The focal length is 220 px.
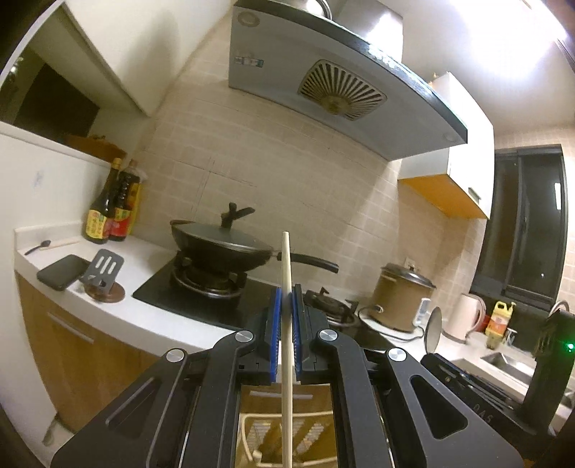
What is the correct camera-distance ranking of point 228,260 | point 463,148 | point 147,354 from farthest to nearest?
point 463,148 → point 228,260 → point 147,354

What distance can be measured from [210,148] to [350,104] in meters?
0.59

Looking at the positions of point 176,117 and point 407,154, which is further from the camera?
point 407,154

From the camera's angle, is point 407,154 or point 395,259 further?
point 395,259

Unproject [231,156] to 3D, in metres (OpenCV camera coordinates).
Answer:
(-0.232, -0.341, 0.857)

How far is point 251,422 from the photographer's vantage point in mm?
182

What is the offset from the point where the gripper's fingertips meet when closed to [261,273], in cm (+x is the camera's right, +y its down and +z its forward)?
(-11.1, 11.6, 80.8)

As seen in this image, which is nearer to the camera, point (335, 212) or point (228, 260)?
point (228, 260)

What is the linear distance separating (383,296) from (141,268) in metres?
0.88

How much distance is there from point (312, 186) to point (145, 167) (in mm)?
747

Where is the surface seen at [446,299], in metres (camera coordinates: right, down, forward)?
(0.969, 0.372, 1.056)

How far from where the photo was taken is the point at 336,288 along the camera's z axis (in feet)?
3.43

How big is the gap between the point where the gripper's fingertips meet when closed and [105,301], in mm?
380

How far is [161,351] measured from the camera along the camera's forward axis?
1.000 ft

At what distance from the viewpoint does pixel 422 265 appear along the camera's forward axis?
118.7 cm

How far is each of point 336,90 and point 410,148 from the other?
0.43 meters

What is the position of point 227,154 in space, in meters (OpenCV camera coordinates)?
(-0.250, -0.349, 0.851)

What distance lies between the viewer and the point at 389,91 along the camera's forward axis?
1.824 ft

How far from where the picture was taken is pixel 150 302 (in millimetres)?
374

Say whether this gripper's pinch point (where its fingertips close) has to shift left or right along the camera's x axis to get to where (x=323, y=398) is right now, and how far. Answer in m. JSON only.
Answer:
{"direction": "right", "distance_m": 0.086}

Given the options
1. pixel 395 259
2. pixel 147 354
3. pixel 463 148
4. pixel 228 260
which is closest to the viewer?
pixel 147 354

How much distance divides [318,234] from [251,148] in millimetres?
480

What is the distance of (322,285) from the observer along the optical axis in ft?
3.36

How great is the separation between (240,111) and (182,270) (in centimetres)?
70.0

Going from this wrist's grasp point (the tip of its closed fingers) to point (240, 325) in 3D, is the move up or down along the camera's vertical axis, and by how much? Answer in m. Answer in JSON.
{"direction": "down", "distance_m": 0.155}

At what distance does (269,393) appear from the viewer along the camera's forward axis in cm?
37.1

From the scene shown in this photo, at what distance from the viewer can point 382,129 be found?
0.80 m
